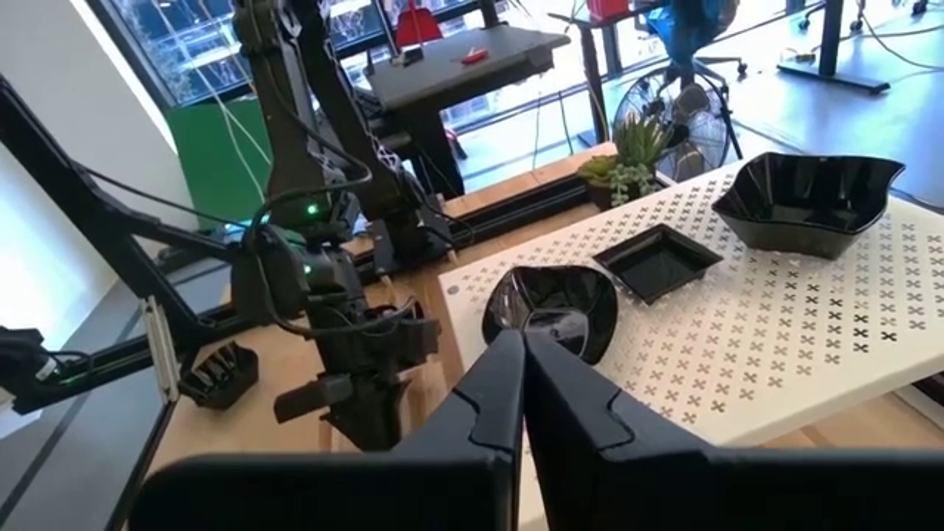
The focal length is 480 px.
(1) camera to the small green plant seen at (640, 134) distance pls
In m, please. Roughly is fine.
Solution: Estimated at 0.65 m.
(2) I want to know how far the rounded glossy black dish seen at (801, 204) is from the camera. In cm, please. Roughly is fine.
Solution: 34 cm.
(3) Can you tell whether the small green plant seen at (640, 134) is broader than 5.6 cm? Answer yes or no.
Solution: yes
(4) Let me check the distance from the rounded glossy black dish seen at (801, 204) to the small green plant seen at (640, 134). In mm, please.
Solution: The distance is about 337 mm.
